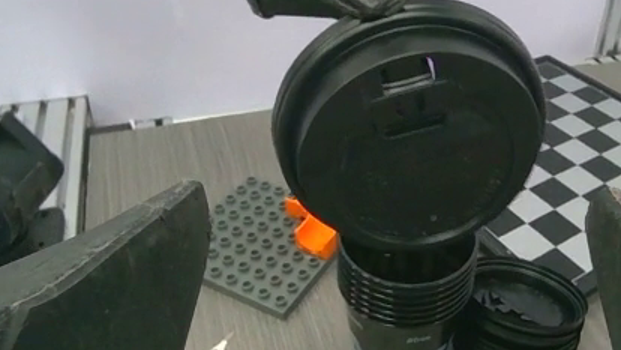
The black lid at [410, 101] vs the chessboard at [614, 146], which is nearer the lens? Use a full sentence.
Measured from the camera, the closer of the black lid at [410, 101] and the chessboard at [614, 146] is the black lid.
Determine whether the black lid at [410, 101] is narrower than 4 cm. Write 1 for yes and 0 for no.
0
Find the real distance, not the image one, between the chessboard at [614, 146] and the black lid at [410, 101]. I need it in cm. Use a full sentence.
distance from the chessboard at [614, 146] to the black lid at [410, 101] is roughly 55.3 cm
